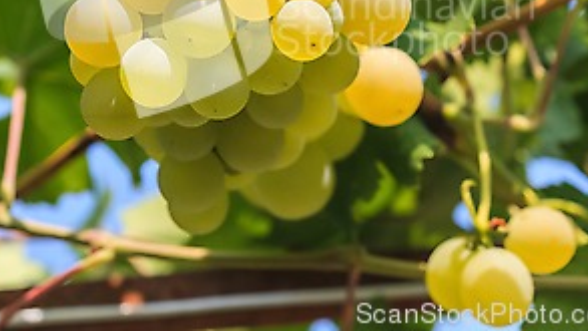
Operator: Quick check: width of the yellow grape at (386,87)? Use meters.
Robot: 0.019 meters
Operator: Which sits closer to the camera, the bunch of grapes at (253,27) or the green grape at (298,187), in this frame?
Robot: the bunch of grapes
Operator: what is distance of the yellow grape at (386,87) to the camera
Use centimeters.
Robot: 47.5 centimeters
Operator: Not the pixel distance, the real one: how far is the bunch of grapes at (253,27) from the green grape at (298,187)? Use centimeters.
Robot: 8.2 centimeters
